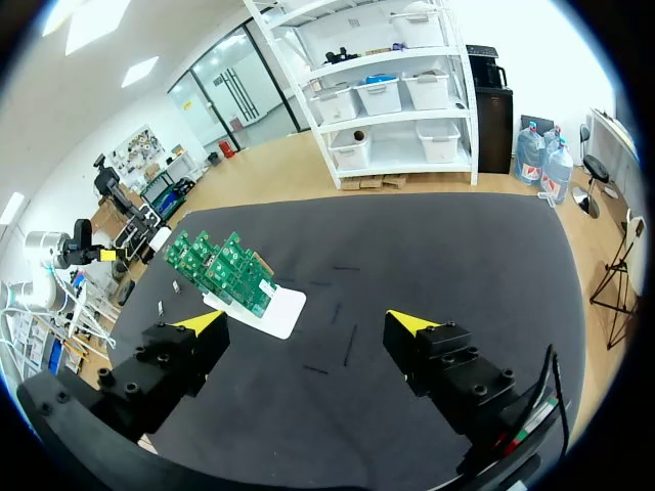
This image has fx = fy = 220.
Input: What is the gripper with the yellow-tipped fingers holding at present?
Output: The gripper is not holding anything, as its fingers are open and the space between them is empty.
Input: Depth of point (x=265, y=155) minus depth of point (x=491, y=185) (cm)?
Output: by 204.1 centimeters
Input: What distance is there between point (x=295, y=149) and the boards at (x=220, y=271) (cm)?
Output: Around 290.7 centimeters, point to point.
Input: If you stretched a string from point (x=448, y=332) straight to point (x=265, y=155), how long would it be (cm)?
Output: Around 350.2 centimeters.
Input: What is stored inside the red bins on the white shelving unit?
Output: The bins on the shelving unit are white rather than red.
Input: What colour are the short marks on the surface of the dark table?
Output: Black
